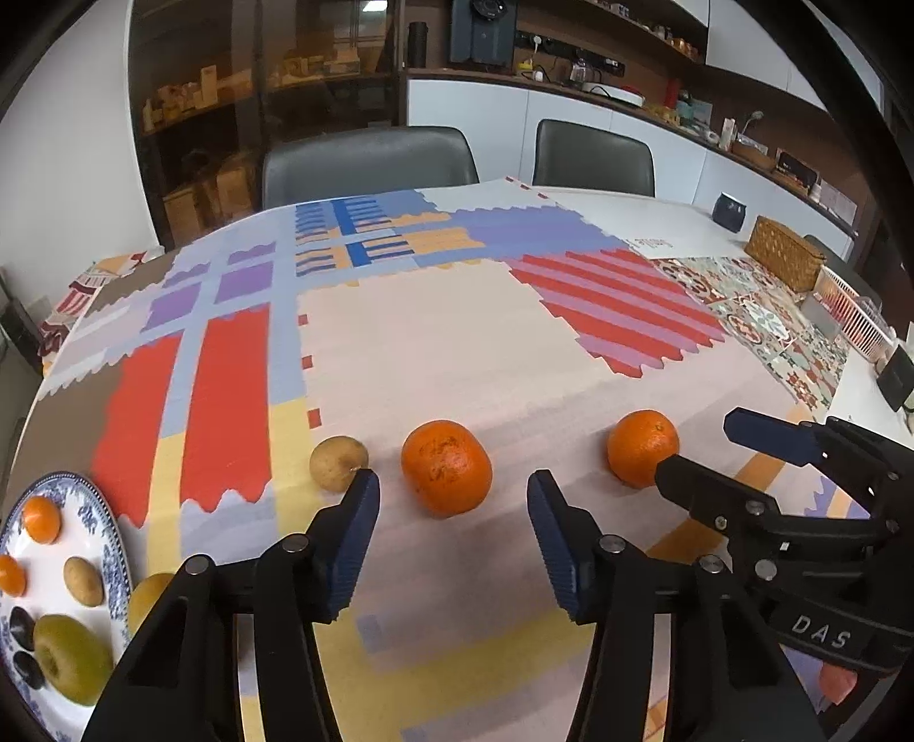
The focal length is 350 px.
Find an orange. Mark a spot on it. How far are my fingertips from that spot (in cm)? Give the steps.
Where the fingertips would meet: at (452, 479), depth: about 13.1 cm
Orange: at (445, 464), depth: about 13.0 cm
Ahead = object depth - fingertip depth = 13.0 - 13.1 = -0.1 cm
Right of the fingertips: about -0.3 cm
Down from the fingertips: about -0.6 cm
Total distance = sqrt(ahead^2 + right^2 + down^2) = sqrt((-0.1)^2 + (-0.3)^2 + (-0.6)^2) = 0.7 cm
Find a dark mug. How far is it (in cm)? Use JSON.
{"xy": [728, 212], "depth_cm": 58.2}
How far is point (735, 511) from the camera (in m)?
0.079
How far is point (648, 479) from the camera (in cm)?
14.8
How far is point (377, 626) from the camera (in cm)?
11.5
